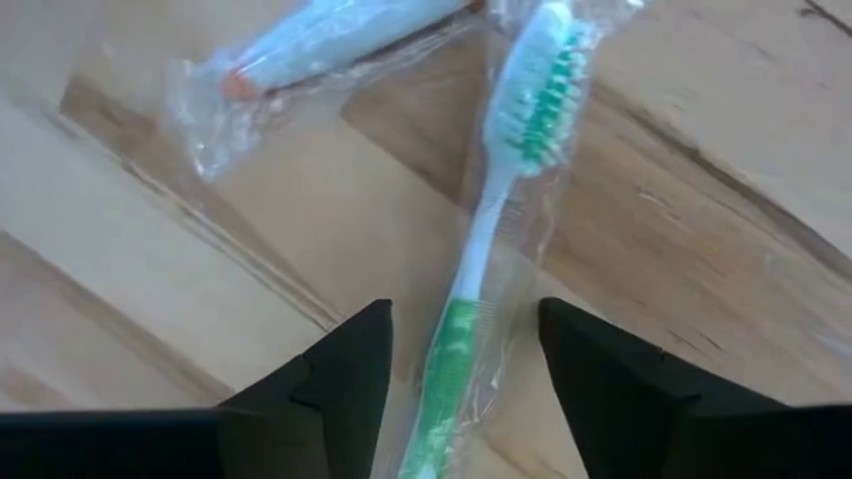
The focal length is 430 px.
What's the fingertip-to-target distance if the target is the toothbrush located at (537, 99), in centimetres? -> 5.5
